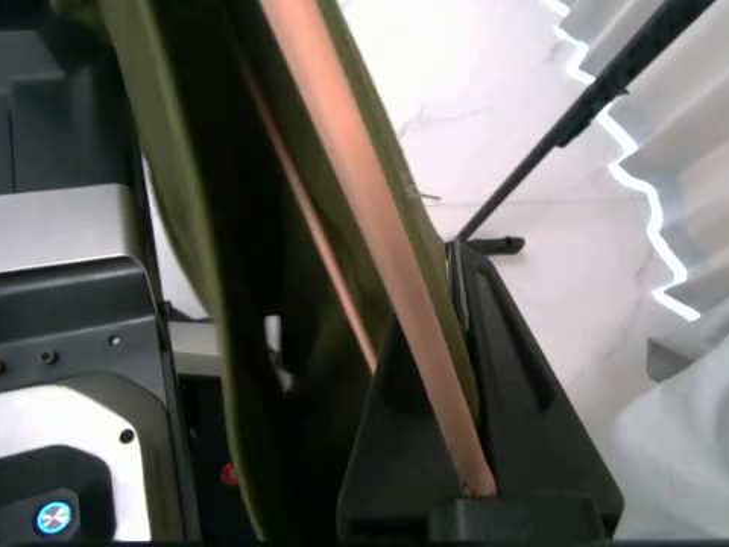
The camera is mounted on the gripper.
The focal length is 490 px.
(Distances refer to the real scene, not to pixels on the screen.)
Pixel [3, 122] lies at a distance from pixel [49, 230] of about 82 mm.
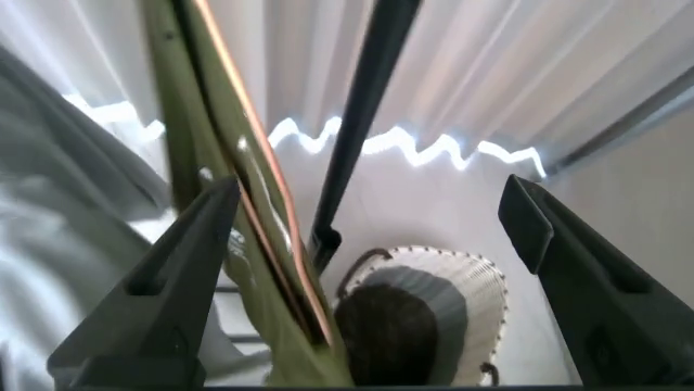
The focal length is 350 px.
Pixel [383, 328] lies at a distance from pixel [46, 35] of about 1288 mm.
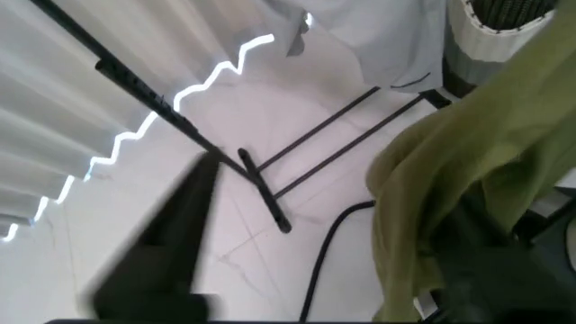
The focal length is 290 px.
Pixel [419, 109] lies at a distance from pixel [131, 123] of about 1339 mm.
